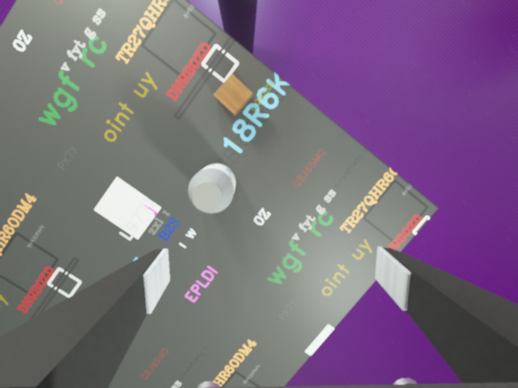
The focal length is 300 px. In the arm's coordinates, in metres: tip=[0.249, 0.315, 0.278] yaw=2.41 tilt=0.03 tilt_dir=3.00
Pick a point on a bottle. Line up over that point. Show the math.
Bottle: pixel (212, 188)
Going straight down, the gripper lands at: (255, 181)
Error right in the image: about -0.046 m
Error up in the image: about 0.009 m, after correcting for the viewing angle (in raw pixels, the point is below the landing spot)
Image right, in the arm's axes = (cos(yaw), sin(yaw)) = (cos(2.41), sin(2.41)) = (-0.744, 0.668)
Image up, in the arm's axes = (-sin(yaw), cos(yaw)) = (-0.668, -0.744)
Move = error right * image right + error up * image up = -0.046 * (-0.744, 0.668) + 0.009 * (-0.668, -0.744) = (0.028, -0.037) m
Target = tip + move = (0.249, 0.315) + (0.028, -0.037) = (0.277, 0.278) m
Distance to move = sqrt(0.028^2 + (-0.037)^2) = 0.046 m
Lined up before moving (within 0.02 m)? 0.046 >= 0.02, so no
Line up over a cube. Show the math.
Cube: pixel (233, 94)
Going straight down, the gripper lands at: (255, 181)
Error right in the image: about -0.026 m
Error up in the image: about 0.110 m
Image right, in the arm's axes = (cos(yaw), sin(yaw)) = (cos(2.41), sin(2.41)) = (-0.744, 0.668)
Image up, in the arm's axes = (-sin(yaw), cos(yaw)) = (-0.668, -0.744)
Move = error right * image right + error up * image up = -0.026 * (-0.744, 0.668) + 0.110 * (-0.668, -0.744) = (-0.054, -0.099) m
Target = tip + move = (0.249, 0.315) + (-0.054, -0.099) = (0.195, 0.216) m
Distance to move = sqrt((-0.054)^2 + (-0.099)^2) = 0.113 m
Lined up before moving (within 0.02 m)? 0.113 >= 0.02, so no
